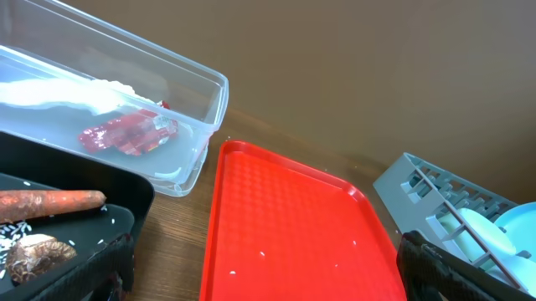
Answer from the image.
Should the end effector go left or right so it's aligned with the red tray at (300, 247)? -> right
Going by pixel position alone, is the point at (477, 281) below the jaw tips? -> yes
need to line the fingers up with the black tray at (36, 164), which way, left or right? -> left
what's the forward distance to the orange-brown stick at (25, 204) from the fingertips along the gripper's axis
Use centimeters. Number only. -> 10.2
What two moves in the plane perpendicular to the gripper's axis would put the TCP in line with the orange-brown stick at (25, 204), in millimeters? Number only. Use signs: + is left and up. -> (193, -60)
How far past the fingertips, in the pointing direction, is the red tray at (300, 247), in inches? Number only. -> 7.5
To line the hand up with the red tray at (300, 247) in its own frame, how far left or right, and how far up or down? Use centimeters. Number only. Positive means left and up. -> (-4.1, -19.3)
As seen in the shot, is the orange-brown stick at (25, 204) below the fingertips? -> no
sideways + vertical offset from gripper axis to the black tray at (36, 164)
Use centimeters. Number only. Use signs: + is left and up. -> (21.3, -4.7)
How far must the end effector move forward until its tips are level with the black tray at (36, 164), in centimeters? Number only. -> 14.6
